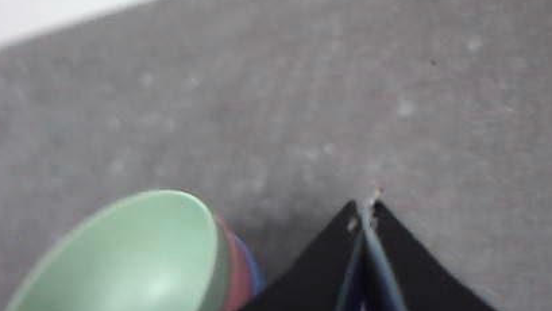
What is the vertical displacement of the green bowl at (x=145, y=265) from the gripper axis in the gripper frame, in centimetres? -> 20.4 centimeters down
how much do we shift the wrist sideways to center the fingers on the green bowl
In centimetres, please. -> 16.0 centimeters to the left
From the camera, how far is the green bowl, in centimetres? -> around 44.8 centimeters
